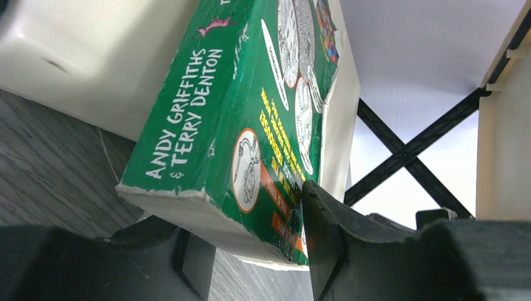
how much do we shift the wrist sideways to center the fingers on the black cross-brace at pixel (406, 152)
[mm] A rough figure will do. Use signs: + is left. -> -235
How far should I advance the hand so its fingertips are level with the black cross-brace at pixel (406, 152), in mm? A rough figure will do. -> 202
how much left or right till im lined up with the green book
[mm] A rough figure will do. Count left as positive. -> 7
